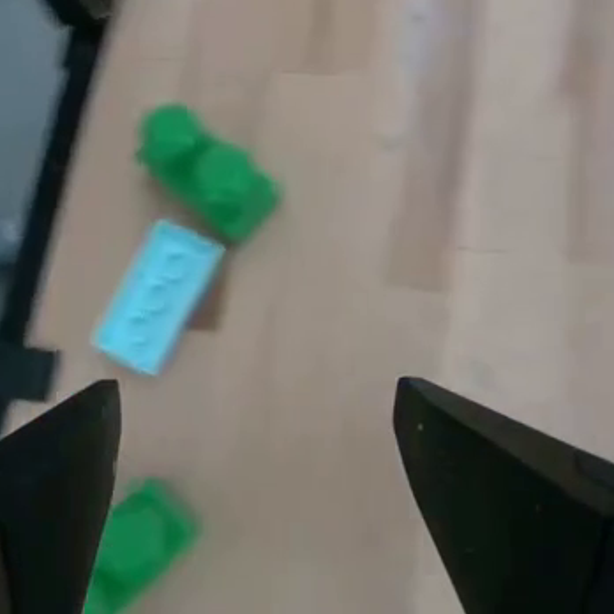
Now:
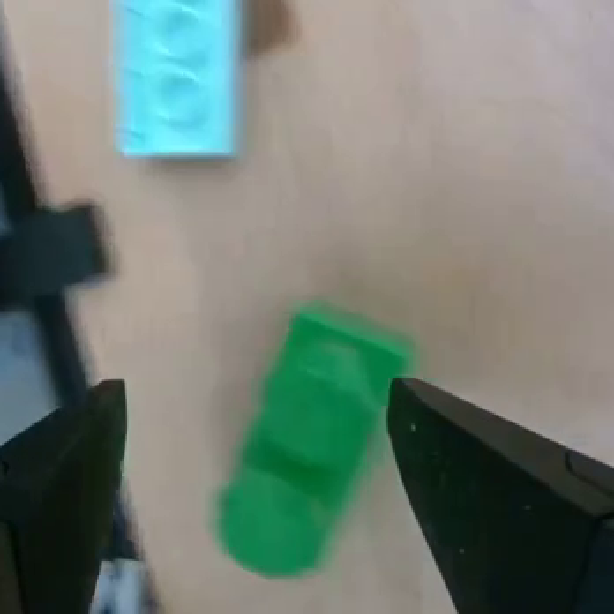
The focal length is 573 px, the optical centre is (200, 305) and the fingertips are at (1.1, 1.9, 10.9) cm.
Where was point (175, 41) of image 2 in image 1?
[153, 299]
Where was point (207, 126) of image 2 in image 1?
[147, 351]
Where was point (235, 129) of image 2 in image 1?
[161, 361]
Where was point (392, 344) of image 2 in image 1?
[183, 525]
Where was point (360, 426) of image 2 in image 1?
[151, 567]
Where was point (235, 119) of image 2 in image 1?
[164, 355]
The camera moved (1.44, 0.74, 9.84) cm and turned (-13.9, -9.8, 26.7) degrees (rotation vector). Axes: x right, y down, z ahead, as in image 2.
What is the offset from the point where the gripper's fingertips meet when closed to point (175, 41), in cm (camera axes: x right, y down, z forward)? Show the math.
Same point in image 1: (153, 299)
Lens distortion: small
Corrected for the turn = (153, 299) rotated by (13.9, 9.8, -26.7) degrees = (218, 161)
Parallax in y = 161 − 41 = 120 px
Pixels from centre = 161 − 305 = -144 px
Depth = (focal length × move down − pixels from centre × move ahead) / parallax = (573 × 0.74 − (-144) × 9.84) / 120 = (424.02 − (-1416.96)) / 120 = 1840.98 / 120 = 15.3 cm
Right of the camera = (x − centre x) × depth / focal length = (175 − 200) × 15.3 / 573 = -0.7 cm
Down from the camera = (y − centre y) × depth / focal length = (41 − 305) × 15.3 / 573 = -7.0 cm
From the fingertips = (right, down, depth) − fingertips = (-0.7, -7.0, 15.3) − (1.1, 1.9, 10.9) = (-1.8, -8.9, 4.4) cm
Between the fingers? no
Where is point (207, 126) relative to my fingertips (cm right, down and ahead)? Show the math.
Same point in image 1: (147, 351)
Lens distortion: small
Corrected for the turn = (147, 351) rotated by (13.9, 9.8, -26.7) degrees = (236, 212)
Parallax in y = 212 − 126 = 86 px
Pixels from centre = 212 − 305 = -93 px
Depth = (focal length × move down − pixels from centre × move ahead) / parallax = (573 × 0.74 − (-93) × 9.84) / 86 = (424.02 − (-915.12)) / 86 = 1339.14 / 86 = 15.6 cm
Right of the camera = (x − centre x) × depth / focal length = (207 − 200) × 15.6 / 573 = 0.2 cm
Down from the camera = (y − centre y) × depth / focal length = (126 − 305) × 15.6 / 573 = -4.9 cm
From the fingertips = (right, down, depth) − fingertips = (0.2, -4.9, 15.6) − (1.1, 1.9, 10.9) = (-0.9, -6.8, 4.7) cm
Between the fingers? no
